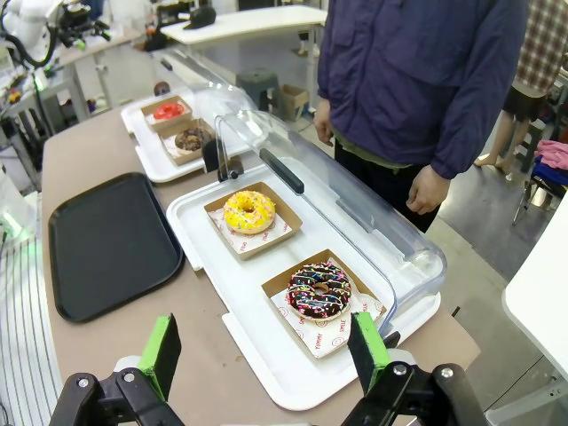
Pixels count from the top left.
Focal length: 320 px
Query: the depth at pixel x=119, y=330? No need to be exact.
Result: 448 mm
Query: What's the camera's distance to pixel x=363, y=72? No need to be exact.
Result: 591 mm
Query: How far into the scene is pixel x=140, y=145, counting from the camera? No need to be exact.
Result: 777 mm
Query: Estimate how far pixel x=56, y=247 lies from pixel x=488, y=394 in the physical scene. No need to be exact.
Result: 1525 mm
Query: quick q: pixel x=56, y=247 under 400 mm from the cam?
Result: no
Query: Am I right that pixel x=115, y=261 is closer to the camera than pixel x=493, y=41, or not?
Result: no
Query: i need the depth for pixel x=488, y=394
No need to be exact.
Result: 976 mm
